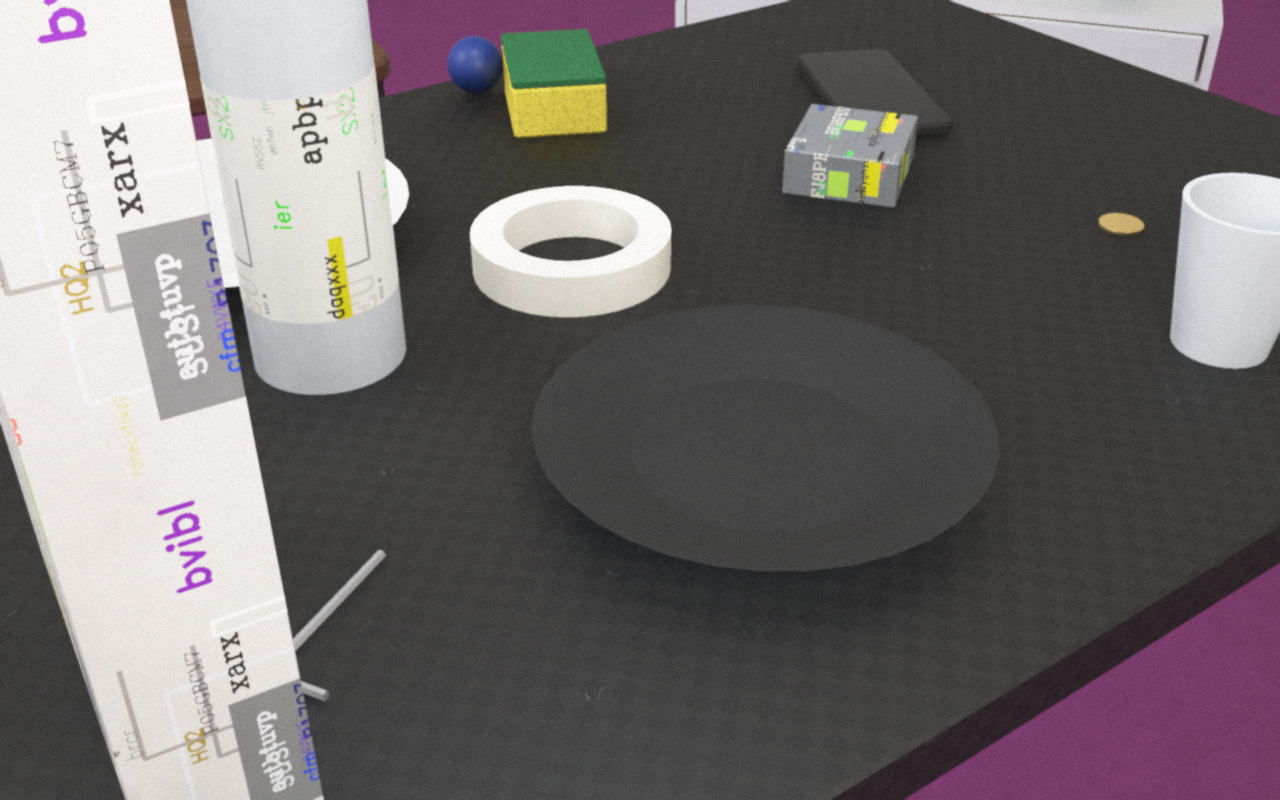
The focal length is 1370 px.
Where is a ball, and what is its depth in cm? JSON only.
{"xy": [475, 64], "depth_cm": 96.9}
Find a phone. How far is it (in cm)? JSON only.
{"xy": [873, 86], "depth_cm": 98.4}
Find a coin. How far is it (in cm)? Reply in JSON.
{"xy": [1121, 224], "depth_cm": 81.4}
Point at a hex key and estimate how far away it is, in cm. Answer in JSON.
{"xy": [328, 612], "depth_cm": 53.5}
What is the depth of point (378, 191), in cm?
63.6
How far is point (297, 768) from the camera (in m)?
0.435
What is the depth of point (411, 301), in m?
0.743
